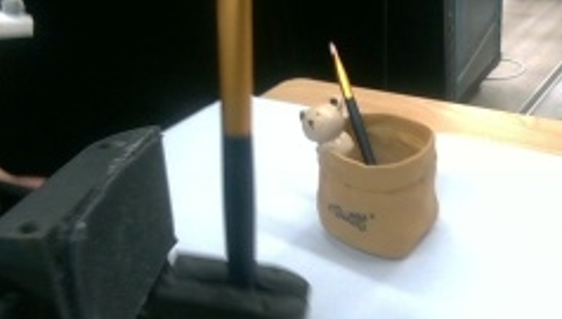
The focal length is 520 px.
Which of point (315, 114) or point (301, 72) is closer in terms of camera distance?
point (315, 114)

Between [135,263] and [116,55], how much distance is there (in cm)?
129.5

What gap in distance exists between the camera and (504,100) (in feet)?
6.48

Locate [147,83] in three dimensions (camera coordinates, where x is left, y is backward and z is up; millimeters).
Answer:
(338, -1376, 195)

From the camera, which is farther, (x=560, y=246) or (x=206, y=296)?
(x=560, y=246)

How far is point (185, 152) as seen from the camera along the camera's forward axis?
0.53m

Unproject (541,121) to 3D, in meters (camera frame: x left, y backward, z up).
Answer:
(-0.264, -0.492, 0.038)

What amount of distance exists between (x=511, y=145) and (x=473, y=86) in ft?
5.20

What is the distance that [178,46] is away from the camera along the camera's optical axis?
1415mm

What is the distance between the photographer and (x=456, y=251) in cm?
33.4

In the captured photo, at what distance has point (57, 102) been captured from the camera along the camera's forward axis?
48.24 inches

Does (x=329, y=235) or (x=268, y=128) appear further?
(x=268, y=128)

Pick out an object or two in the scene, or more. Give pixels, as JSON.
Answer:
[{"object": "brush", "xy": [237, 121]}]

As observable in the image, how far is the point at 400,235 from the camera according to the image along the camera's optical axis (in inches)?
12.82

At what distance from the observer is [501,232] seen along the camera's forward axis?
33.9 centimetres

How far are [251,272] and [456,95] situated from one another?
1.77 metres

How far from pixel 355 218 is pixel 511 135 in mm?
238

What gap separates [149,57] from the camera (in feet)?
4.48
